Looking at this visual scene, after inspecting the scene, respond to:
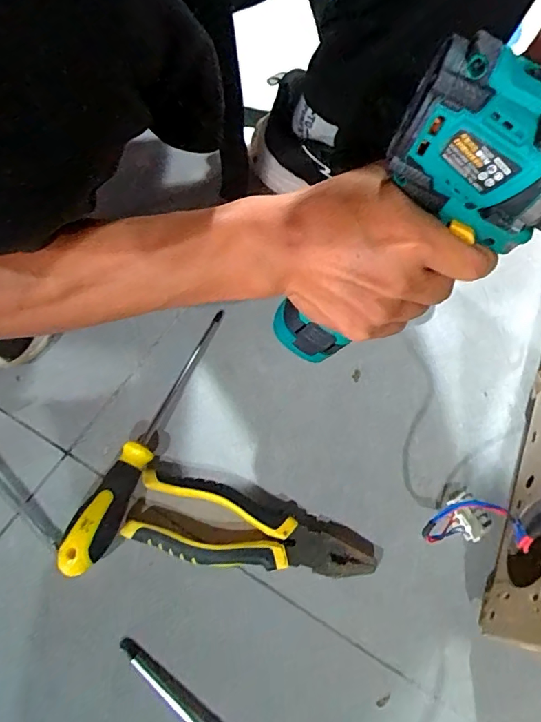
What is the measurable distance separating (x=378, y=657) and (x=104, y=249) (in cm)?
33.8

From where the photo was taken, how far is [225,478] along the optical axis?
40.2 centimetres

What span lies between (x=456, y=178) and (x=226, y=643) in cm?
34.0

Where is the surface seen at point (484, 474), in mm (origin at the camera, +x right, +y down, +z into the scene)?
(187, 99, 420)

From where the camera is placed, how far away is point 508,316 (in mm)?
492

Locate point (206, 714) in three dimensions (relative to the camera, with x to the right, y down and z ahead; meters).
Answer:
(-0.045, 0.247, 0.336)

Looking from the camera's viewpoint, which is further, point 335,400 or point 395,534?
point 335,400

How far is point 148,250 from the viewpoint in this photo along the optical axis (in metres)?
0.252

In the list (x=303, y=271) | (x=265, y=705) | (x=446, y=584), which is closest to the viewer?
(x=303, y=271)

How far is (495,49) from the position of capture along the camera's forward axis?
197mm

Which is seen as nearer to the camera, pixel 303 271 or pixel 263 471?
pixel 303 271

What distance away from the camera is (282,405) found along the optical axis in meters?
0.429

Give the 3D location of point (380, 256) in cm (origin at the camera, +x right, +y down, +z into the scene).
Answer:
(5.5, -5.2, 23.9)

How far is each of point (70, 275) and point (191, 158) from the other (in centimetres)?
35.5

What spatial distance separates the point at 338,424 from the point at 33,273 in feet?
0.919

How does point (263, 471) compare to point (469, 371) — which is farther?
point (469, 371)

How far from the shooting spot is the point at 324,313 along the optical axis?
27.5 centimetres

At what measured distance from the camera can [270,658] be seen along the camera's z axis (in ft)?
1.173

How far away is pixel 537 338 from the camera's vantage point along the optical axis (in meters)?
0.483

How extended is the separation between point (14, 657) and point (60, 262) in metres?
0.272

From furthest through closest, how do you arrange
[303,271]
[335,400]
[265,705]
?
[335,400] > [265,705] > [303,271]

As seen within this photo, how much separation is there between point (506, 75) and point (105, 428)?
1.200 ft

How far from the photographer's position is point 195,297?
0.879 feet
